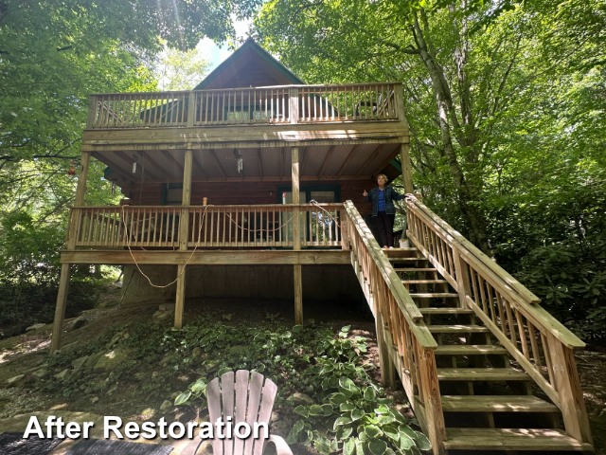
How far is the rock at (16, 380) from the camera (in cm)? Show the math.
Edges: (5, 383), (24, 376)
Actual size ≈ 37.4 cm
Size in the image = sqrt((24 - 5)^2 + (383 - 376)^2) = 20 px
Focal length ≈ 270 px
Depth = focal length * actual size / size in the image = 270 * 37.4 / 20 = 504.9 cm
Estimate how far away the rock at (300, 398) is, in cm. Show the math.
Edges: (286, 398), (312, 399)
Actual size ≈ 35.4 cm
Size in the image = sqrt((312 - 286)^2 + (399 - 398)^2) = 26 px
Depth = focal length * actual size / size in the image = 270 * 35.4 / 26 = 367.6 cm
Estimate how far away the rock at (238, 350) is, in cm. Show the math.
Edges: (229, 352), (248, 349)
Actual size ≈ 35.2 cm
Size in the image = sqrt((248 - 229)^2 + (352 - 349)^2) = 19 px
Depth = focal length * actual size / size in the image = 270 * 35.2 / 19 = 500.2 cm
